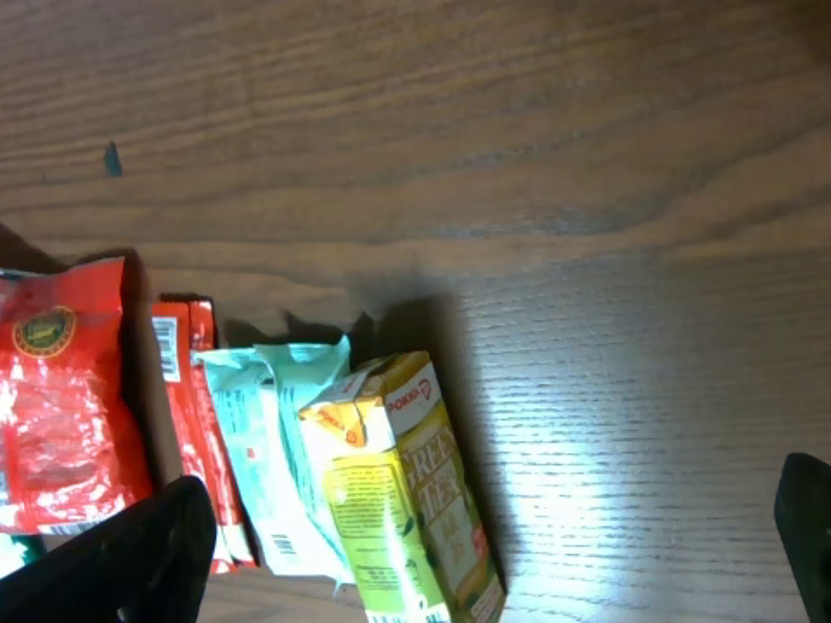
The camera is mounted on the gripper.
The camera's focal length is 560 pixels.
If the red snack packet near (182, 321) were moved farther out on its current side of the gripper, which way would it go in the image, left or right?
left
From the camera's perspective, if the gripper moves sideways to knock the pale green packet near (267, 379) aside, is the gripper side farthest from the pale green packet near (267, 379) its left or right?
right
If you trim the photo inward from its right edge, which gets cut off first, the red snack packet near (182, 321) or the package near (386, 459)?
the package
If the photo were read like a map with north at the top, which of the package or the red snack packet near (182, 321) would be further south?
the package
